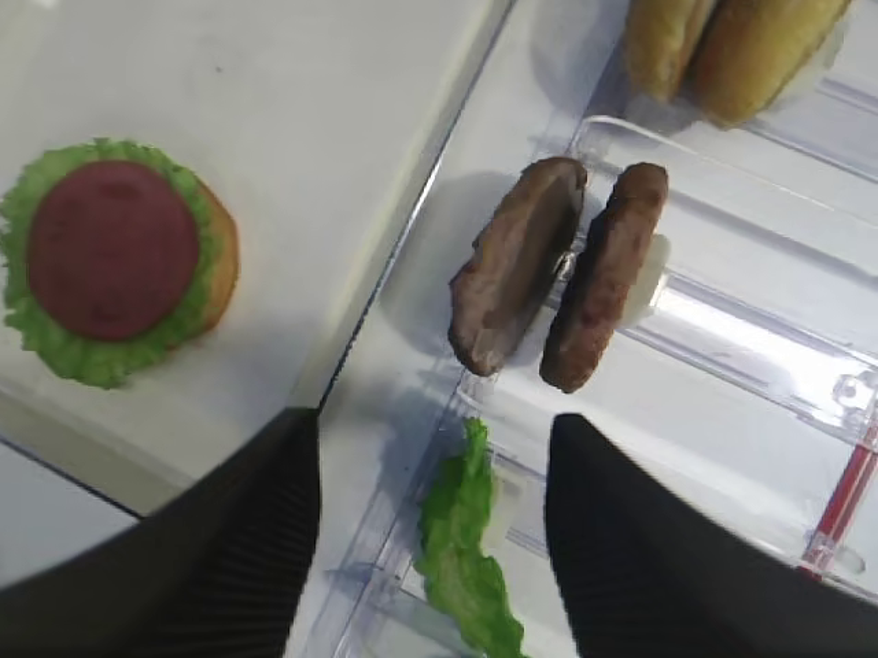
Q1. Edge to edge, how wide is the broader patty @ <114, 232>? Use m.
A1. 0.082 m

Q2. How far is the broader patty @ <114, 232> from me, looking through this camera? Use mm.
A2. 306 mm

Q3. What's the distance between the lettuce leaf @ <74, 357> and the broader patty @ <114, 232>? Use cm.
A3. 6.2 cm

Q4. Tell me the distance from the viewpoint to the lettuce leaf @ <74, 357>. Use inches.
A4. 12.4 in

